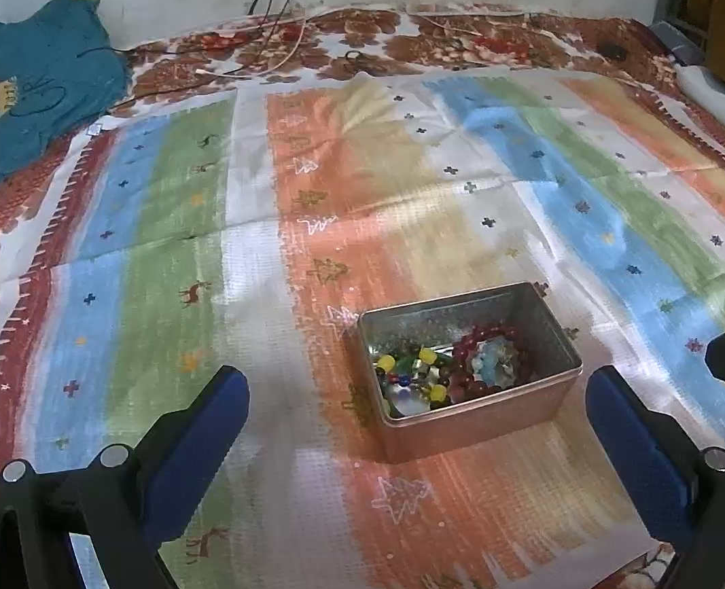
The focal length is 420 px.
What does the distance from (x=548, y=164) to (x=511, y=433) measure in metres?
0.411

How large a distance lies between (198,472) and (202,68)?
956 mm

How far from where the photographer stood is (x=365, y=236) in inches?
17.73

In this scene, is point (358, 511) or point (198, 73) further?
point (198, 73)

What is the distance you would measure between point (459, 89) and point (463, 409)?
2.235ft

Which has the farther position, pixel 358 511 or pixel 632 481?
pixel 358 511

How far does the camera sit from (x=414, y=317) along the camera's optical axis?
1.033 feet

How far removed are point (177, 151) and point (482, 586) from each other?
0.654m

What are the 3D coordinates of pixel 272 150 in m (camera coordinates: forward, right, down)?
(0.570, -0.135, -0.205)

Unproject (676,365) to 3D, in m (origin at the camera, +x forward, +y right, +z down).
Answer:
(0.314, 0.297, 0.077)

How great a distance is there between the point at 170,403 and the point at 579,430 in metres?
0.326

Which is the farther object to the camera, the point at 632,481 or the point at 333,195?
the point at 333,195

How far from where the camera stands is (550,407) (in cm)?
28.1

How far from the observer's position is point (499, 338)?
0.339m

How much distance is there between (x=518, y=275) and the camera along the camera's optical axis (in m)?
0.401

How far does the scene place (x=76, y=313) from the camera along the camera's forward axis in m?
0.377

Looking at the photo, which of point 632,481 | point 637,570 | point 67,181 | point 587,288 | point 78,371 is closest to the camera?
point 632,481

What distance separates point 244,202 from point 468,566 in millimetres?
447

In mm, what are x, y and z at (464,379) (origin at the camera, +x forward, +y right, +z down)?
(323, 80, 69)

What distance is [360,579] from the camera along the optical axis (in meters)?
0.214

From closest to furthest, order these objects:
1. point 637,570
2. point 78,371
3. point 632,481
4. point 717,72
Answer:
1. point 632,481
2. point 637,570
3. point 78,371
4. point 717,72

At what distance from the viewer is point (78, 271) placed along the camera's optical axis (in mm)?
415

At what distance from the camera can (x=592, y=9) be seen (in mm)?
967
